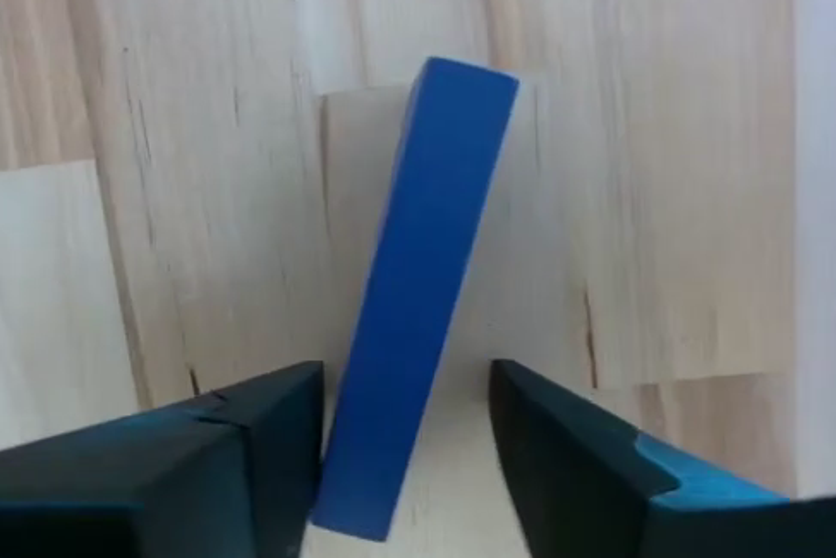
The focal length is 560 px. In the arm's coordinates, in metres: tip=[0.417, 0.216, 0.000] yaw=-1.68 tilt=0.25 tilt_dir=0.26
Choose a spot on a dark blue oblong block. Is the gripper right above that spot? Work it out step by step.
Dark blue oblong block: at (414, 285)
Where the gripper would land: (407, 387)
Gap right in the picture ~ 0.001 m
Gap up in the picture ~ 0.022 m
Picture right, in the arm's axes = (cos(yaw), sin(yaw)) = (cos(-1.68), sin(-1.68)) = (-0.109, -0.994)
Picture up, in the arm's axes = (-sin(yaw), cos(yaw)) = (0.994, -0.109)
Move = gap right * picture right + gap up * picture up = 0.001 * (-0.109, -0.994) + 0.022 * (0.994, -0.109) = (0.022, -0.003) m
Goal = tip + move = (0.417, 0.216) + (0.022, -0.003) = (0.439, 0.213) m
Length of the move = sqrt(0.022**2 + (-0.003)**2) = 0.022 m
Lined up (within 0.02 m)? 0.022 >= 0.02, so no
